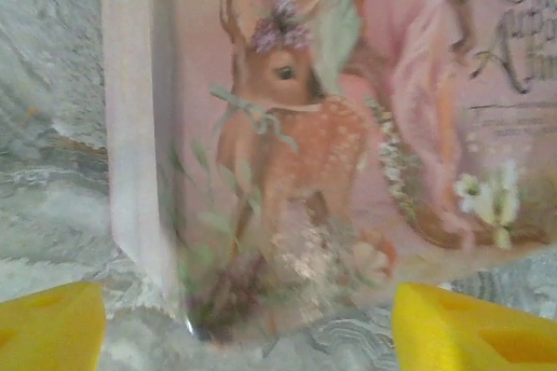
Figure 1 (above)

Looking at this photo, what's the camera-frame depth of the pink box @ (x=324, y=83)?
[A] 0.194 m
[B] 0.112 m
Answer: [B] 0.112 m
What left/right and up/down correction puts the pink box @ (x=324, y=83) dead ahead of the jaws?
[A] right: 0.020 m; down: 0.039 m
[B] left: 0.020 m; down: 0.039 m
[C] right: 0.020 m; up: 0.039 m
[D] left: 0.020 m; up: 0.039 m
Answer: [C] right: 0.020 m; up: 0.039 m
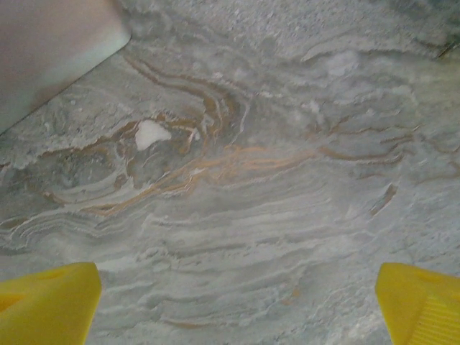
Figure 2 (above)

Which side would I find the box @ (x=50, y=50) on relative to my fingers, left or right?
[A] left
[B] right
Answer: [A] left
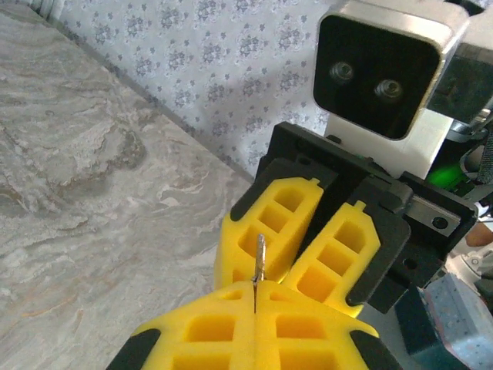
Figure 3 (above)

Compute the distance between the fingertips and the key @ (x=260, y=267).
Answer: 0.010 m
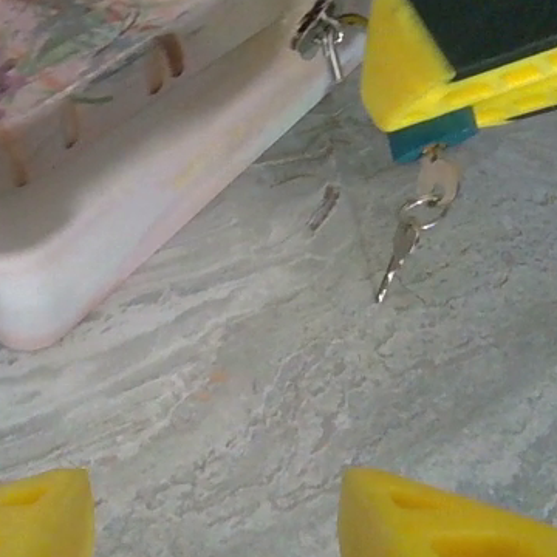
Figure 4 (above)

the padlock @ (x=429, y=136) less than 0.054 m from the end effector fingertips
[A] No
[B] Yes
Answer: [A] No
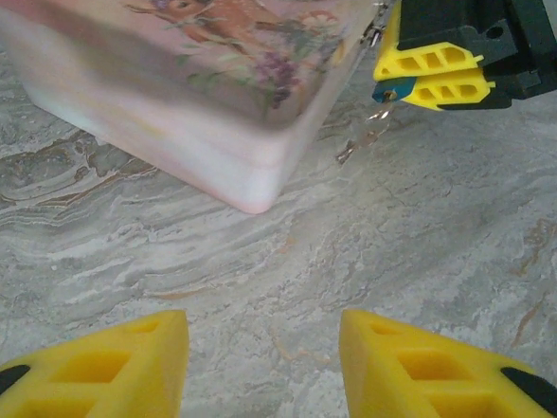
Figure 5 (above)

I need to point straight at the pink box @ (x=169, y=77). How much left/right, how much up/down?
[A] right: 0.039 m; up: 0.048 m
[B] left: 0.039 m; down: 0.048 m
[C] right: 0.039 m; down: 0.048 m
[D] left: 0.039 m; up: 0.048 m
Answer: [D] left: 0.039 m; up: 0.048 m
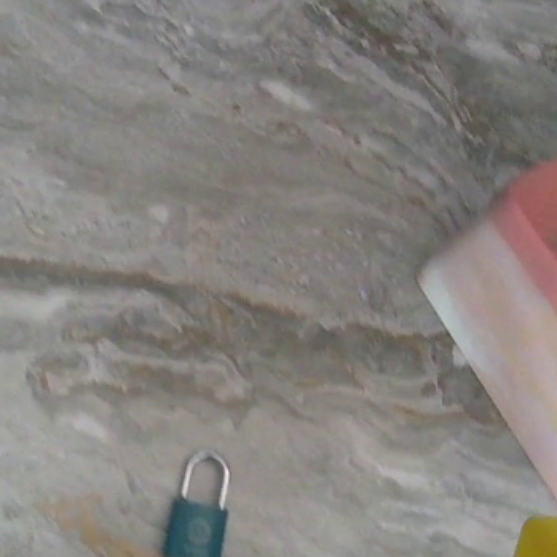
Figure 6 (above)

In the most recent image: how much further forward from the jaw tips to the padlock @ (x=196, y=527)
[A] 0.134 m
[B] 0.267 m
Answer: [A] 0.134 m
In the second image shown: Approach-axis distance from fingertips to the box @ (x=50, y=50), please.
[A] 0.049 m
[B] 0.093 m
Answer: [B] 0.093 m
